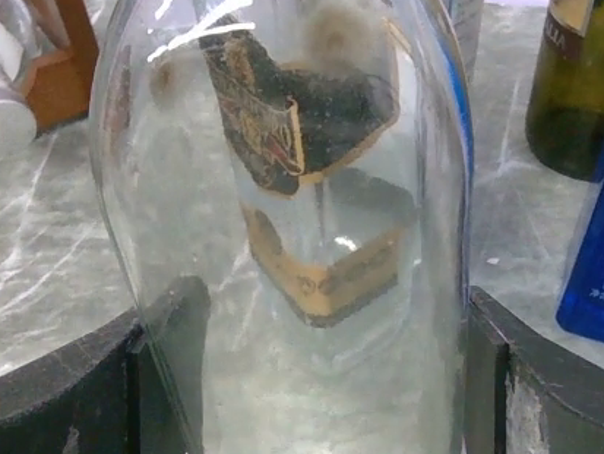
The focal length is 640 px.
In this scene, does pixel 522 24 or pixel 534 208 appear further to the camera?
pixel 522 24

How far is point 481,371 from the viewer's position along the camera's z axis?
11.6 cm

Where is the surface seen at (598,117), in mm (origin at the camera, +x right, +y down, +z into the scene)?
(153, -56, 313)

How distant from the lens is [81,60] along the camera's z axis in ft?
1.27

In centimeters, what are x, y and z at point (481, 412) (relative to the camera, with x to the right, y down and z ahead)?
(3.5, 3.6, 12.0)

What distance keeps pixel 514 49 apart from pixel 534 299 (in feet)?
0.73

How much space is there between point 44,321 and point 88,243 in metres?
0.05

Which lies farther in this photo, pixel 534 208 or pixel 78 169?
pixel 78 169

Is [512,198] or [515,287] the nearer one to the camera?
[515,287]

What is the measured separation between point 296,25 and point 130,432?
6.9 cm

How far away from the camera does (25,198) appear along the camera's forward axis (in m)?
0.36

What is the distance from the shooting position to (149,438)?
4.46 inches

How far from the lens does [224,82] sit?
0.08m

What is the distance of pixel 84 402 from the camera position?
8.8 cm

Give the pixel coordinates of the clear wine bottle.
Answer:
(309,166)

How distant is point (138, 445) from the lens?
107 millimetres

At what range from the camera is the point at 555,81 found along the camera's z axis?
322 mm

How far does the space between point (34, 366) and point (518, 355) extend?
2.89 inches
